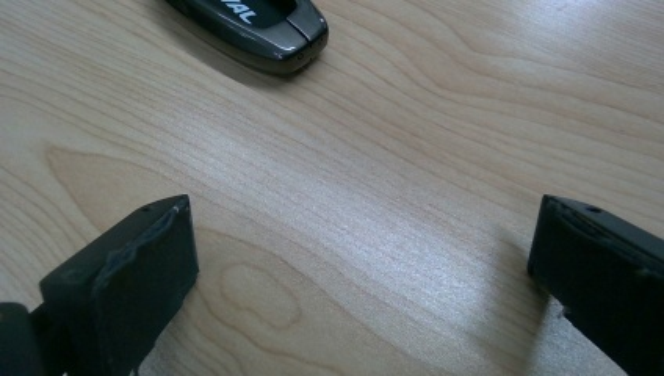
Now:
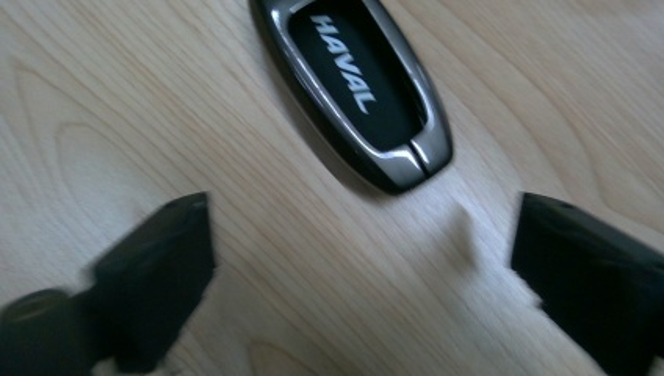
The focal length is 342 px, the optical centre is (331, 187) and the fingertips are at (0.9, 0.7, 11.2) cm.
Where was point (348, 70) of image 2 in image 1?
out of view
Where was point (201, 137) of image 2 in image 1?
[111, 80]
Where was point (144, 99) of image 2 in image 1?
[56, 66]
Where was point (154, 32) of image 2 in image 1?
[64, 22]
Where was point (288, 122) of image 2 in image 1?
[190, 54]
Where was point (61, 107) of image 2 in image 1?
out of view
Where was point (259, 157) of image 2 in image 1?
[167, 83]
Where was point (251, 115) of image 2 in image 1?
[156, 56]
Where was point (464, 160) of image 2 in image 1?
[345, 47]
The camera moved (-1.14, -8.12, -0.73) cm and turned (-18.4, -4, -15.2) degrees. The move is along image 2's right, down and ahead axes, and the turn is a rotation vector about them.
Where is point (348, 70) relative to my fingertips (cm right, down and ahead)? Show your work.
Match in image 1: out of view, so can't triangulate
Estimated depth ≈ 11.0 cm
Right of the camera = (x - centre x) × depth / focal length = (348 - 331) × 11.0 / 342 = 0.5 cm
Down from the camera = (y - centre y) × depth / focal length = (70 - 187) × 11.0 / 342 = -3.8 cm
Offset = (right, down, depth) - fingertips = (0.5, -3.8, 11.0) - (0.9, 0.7, 11.2) = (-0.4, -4.5, -0.2) cm
If I closed now, would that point be between the fingertips? no
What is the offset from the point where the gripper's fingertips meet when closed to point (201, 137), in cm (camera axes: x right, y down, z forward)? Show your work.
Match in image 1: (111, 80)
Lens distortion: small
Without the rotation = (111, 80) rotated by (18.4, 4, 15.2) degrees = (160, -115)
Parallax in y = -115 - 137 = -252 px
Pixels from centre = -115 - 187 = -302 px
Depth = (focal length × move down - pixels from centre × move ahead) / parallax = (342 × (-8.12) - (-302) × (-0.73)) / (-252) = (-2777.04 - 220.46) / (-252) = -2997.5 / (-252) = 11.9 cm
Right of the camera = (x - centre x) × depth / focal length = (201 - 331) × 11.9 / 342 = -4.5 cm
Down from the camera = (y - centre y) × depth / focal length = (137 - 187) × 11.9 / 342 = -1.7 cm
Offset = (right, down, depth) - fingertips = (-4.5, -1.7, 11.9) - (0.9, 0.7, 11.2) = (-5.4, -2.4, 0.7) cm
If I closed now, would that point be between the fingertips? no
